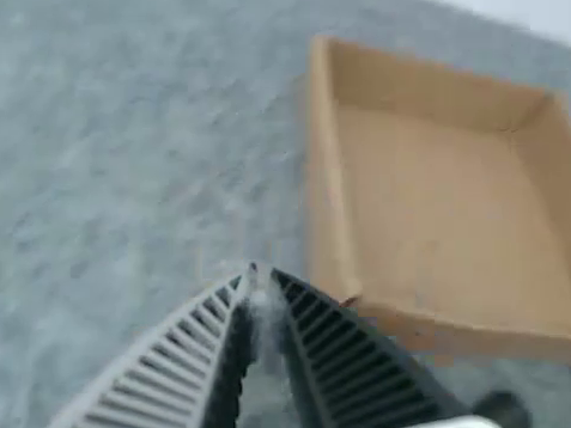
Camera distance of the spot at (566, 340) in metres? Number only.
0.225
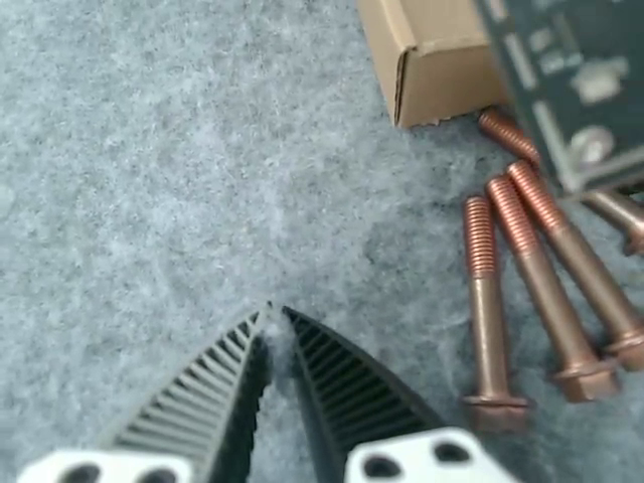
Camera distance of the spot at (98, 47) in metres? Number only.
0.190
